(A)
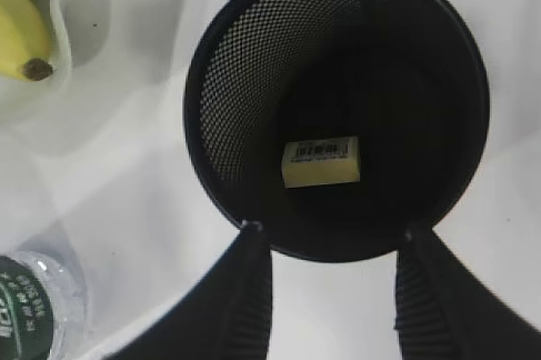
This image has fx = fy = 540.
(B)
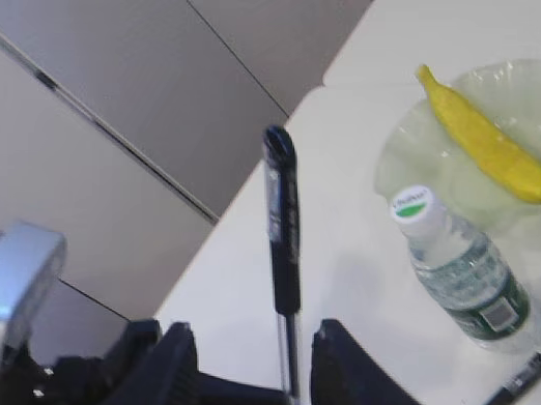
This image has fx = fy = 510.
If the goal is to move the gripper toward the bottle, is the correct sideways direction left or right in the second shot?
right
